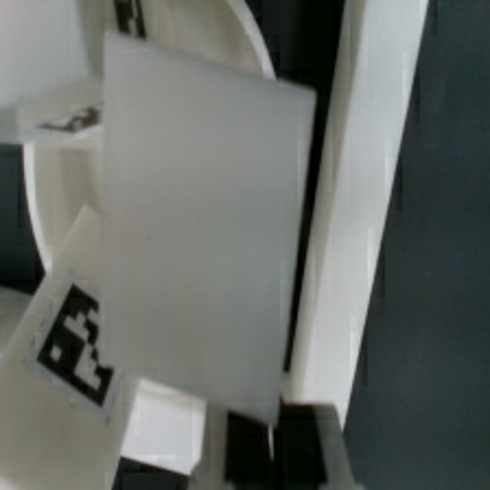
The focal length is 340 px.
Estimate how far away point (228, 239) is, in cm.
7.0
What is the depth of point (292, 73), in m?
0.150
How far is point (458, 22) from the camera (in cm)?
14.4
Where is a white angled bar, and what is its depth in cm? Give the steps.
Location: (379, 40)
Edges: (317, 199), (386, 212)
Apparent size = √((386 − 317)² + (212 − 199)²) = 70 px
Physical size ≈ 2.6 cm
Depth = focal length × physical size / apparent size = 340 × 2.6 / 70 = 12.6 cm
